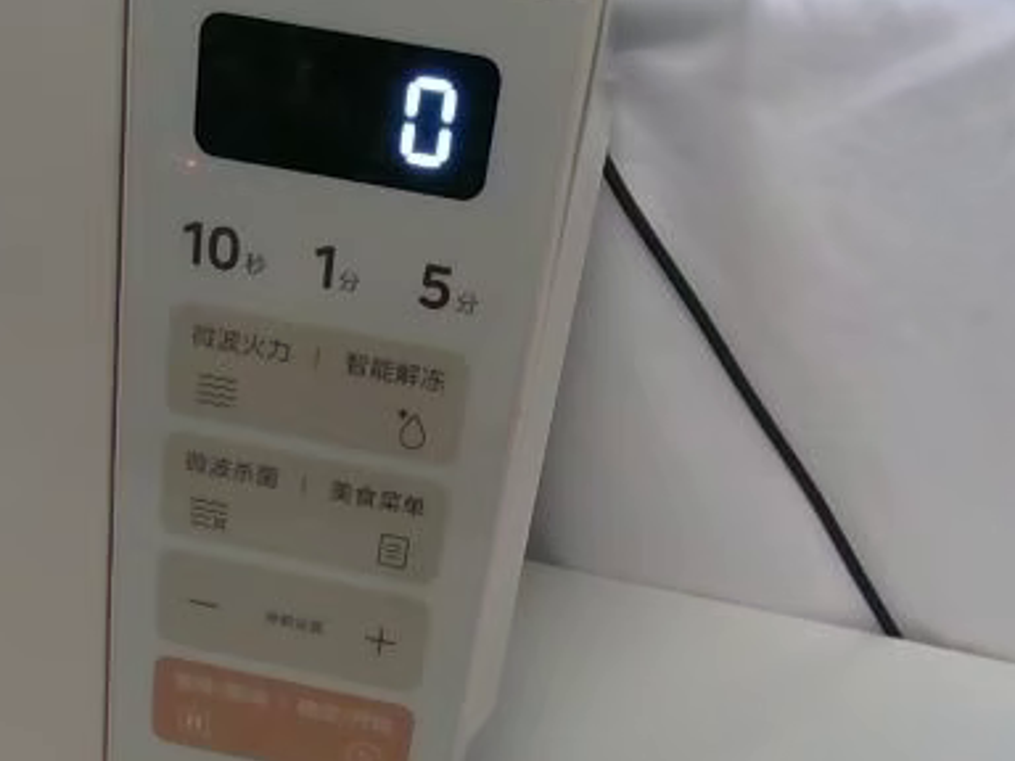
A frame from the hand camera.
The actual length of the button at pixel (233, 609) is close to 2.3 in.
